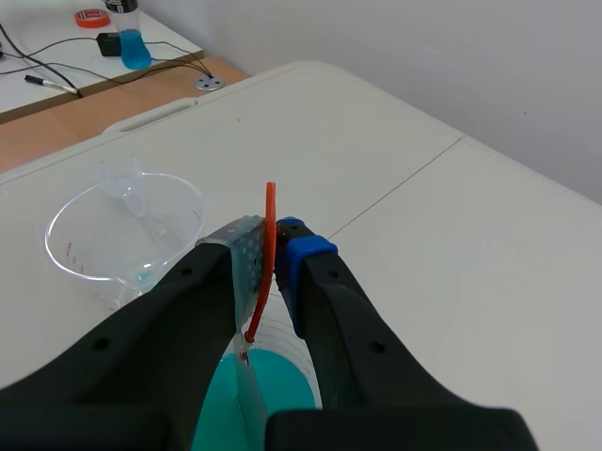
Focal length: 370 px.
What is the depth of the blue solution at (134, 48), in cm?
91.0
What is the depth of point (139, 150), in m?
0.40
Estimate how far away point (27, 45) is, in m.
0.94
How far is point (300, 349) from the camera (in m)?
0.24
